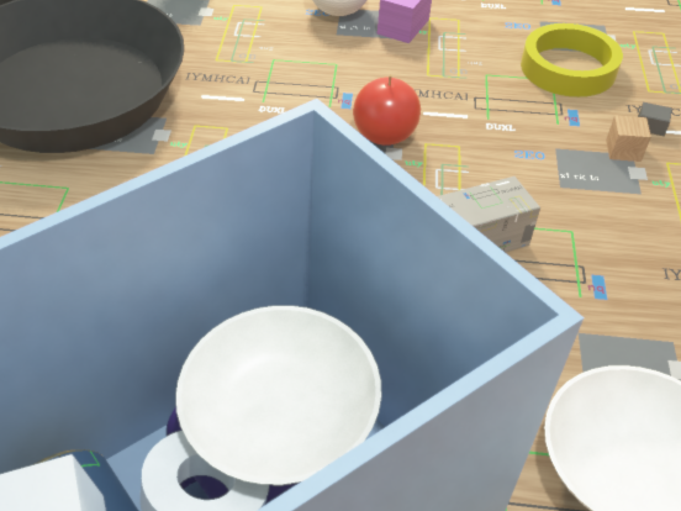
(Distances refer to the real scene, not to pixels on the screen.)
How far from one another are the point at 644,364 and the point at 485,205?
171 millimetres

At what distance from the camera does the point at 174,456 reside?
0.461m

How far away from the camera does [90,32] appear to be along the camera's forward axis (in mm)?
911

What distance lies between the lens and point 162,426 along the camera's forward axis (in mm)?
583

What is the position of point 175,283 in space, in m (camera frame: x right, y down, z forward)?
(-0.098, 0.016, 0.498)

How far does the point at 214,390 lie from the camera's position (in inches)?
19.42

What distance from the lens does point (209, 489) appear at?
505mm

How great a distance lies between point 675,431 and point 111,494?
0.381 m

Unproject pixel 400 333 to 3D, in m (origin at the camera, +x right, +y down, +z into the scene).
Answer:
(0.036, 0.048, 0.515)

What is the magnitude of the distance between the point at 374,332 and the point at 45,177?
38.4 cm

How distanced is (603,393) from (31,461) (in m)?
0.389

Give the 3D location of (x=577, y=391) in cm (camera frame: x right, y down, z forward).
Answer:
(16.5, 9.5, 59.7)

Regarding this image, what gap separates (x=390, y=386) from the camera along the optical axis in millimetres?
558

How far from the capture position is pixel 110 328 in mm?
486

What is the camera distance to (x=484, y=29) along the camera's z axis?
0.956m

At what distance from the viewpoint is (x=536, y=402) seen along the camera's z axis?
42.1cm
